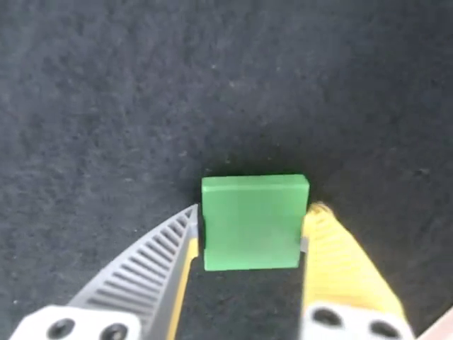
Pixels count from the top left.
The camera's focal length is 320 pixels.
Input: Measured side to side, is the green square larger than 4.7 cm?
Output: Nope
